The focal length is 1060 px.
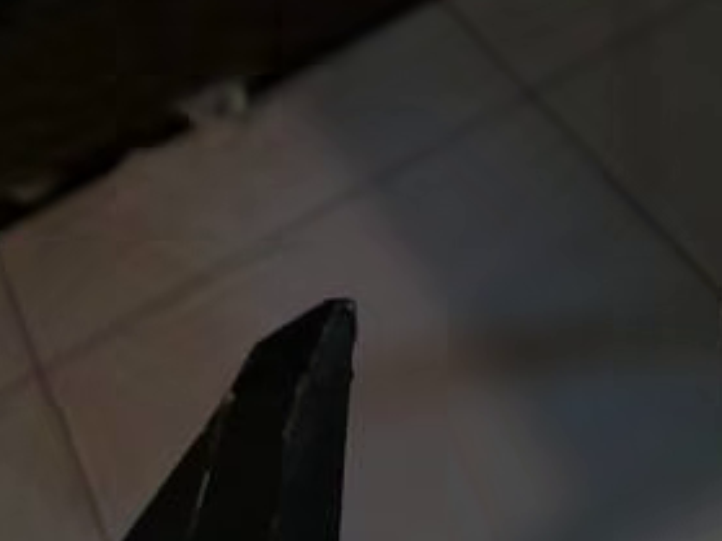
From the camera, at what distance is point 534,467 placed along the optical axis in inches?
33.07

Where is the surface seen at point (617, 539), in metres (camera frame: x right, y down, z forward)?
(0.195, 0.203, 0.798)

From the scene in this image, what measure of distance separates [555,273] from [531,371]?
9.7cm

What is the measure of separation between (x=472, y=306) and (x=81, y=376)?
35.0 centimetres

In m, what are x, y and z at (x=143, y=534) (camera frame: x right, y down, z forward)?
(-0.016, 0.020, 0.083)

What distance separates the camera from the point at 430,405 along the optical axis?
883mm

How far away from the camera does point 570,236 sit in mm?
938

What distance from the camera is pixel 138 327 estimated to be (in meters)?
0.980

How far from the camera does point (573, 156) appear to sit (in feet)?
3.240

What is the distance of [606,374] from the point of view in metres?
0.861

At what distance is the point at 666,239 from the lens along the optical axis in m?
0.916

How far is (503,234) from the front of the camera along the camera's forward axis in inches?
37.64

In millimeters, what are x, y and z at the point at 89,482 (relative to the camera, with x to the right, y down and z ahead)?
(-220, 172, 903)

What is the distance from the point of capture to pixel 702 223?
3.007ft

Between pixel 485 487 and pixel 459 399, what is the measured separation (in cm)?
7.7
